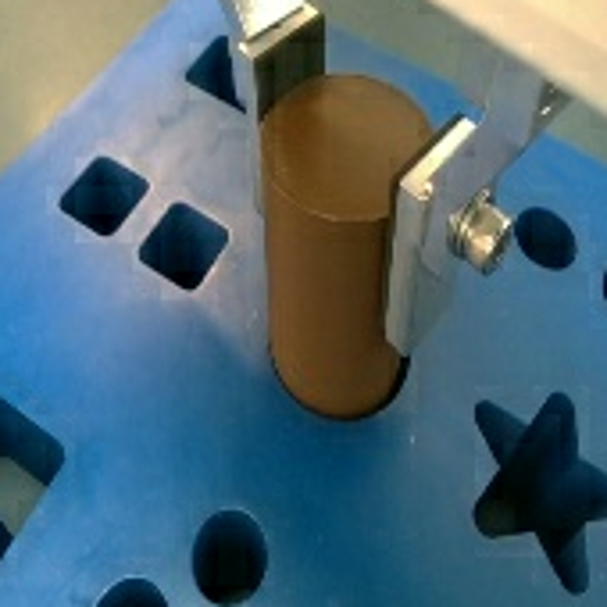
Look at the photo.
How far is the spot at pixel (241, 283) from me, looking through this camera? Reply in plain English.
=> From where the picture was taken, the spot at pixel (241, 283) is about 177 millimetres away.
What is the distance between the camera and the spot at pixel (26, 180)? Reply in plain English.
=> The distance between the lens and the spot at pixel (26, 180) is 193 millimetres.
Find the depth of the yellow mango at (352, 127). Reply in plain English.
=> I can't answer that: there isn't a yellow mango in the photo.
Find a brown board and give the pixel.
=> No brown board in view, so I can't say.
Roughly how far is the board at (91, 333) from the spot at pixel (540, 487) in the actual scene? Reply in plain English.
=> The actual distance between the board at (91, 333) and the spot at pixel (540, 487) is close to 145 millimetres.
